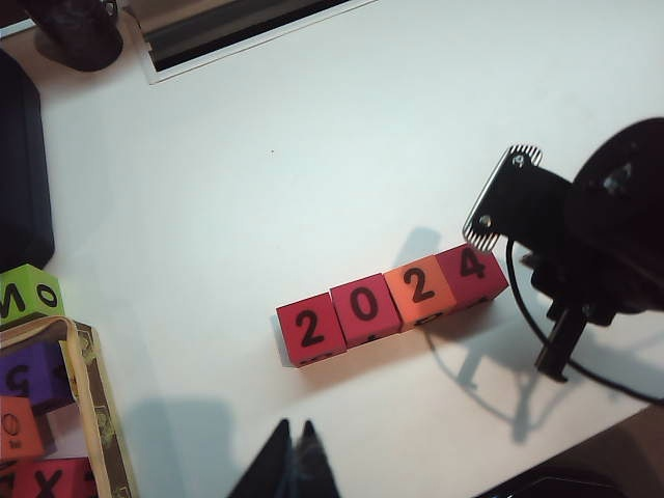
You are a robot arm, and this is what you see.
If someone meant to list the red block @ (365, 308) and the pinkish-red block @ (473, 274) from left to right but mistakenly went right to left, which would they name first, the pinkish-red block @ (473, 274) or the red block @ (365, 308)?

the pinkish-red block

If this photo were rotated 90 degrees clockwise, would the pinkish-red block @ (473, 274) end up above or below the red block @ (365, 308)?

below

